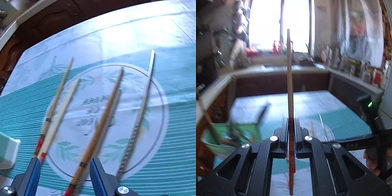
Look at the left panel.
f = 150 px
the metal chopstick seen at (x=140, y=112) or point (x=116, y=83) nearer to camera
Looks like the metal chopstick seen at (x=140, y=112).

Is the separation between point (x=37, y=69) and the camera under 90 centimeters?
Yes.

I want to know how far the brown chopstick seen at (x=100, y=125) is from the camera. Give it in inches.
Maybe 8.1 inches.

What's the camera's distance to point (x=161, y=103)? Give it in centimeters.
The depth is 19.3 centimeters.

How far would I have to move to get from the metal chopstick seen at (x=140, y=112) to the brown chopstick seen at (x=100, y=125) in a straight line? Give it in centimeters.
~5.8 centimeters

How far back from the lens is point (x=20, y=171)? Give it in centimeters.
About 21.3 centimeters.

